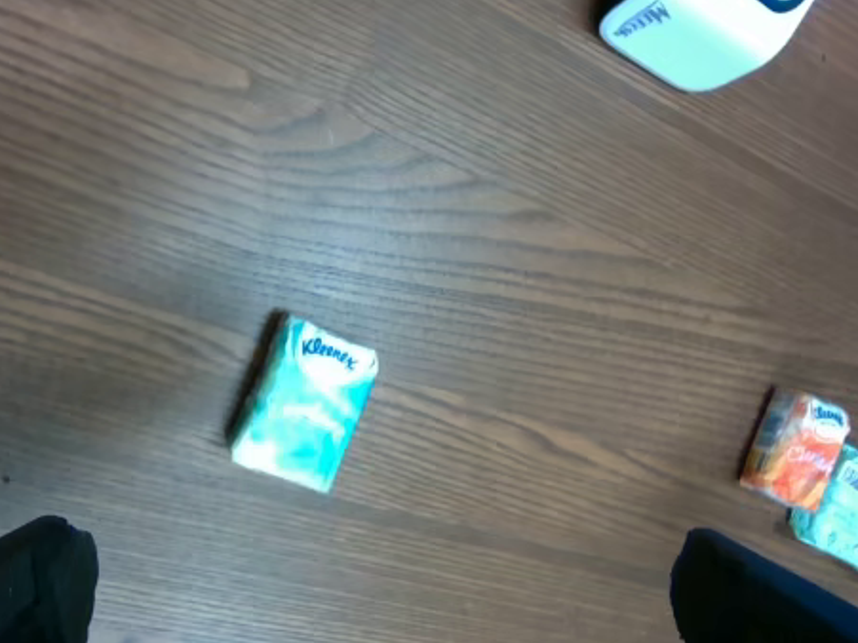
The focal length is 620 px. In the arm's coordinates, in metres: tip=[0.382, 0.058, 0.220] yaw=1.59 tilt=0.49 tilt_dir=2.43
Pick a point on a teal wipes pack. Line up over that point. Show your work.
Teal wipes pack: pixel (295, 428)
Spot straight below the gripper: (219, 360)
Offset right in the picture ~ 0.032 m
Offset up in the picture ~ -0.030 m
Picture right, in the arm's axes = (cos(yaw), sin(yaw)) = (cos(1.59), sin(1.59)) = (-0.019, 1.000)
Picture up, in the arm's axes = (-sin(yaw), cos(yaw)) = (-1.000, -0.019)
Move = offset right * picture right + offset up * picture up = 0.032 * (-0.019, 1.000) + (-0.030) * (-1.000, -0.019) = (0.029, 0.033) m
Goal = tip + move = (0.382, 0.058) + (0.029, 0.033) = (0.411, 0.091) m
Length of the move = sqrt(0.029**2 + 0.033**2) = 0.044 m
Lined up to begin with (within 0.02 m)? 0.044 >= 0.02, so no
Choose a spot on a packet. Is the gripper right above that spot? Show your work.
Packet: pixel (803, 427)
Spot straight below the gripper: (219, 360)
Offset right in the picture ~ 0.381 m
Offset up in the picture ~ -0.055 m
Picture right, in the arm's axes = (cos(yaw), sin(yaw)) = (cos(1.59), sin(1.59)) = (-0.019, 1.000)
Picture up, in the arm's axes = (-sin(yaw), cos(yaw)) = (-1.000, -0.019)
Move = offset right * picture right + offset up * picture up = 0.381 * (-0.019, 1.000) + (-0.055) * (-1.000, -0.019) = (0.048, 0.382) m
Goal = tip + move = (0.382, 0.058) + (0.048, 0.382) = (0.430, 0.440) m
Length of the move = sqrt(0.048**2 + 0.382**2) = 0.385 m
Lined up (within 0.02 m)? 0.385 >= 0.02, so no
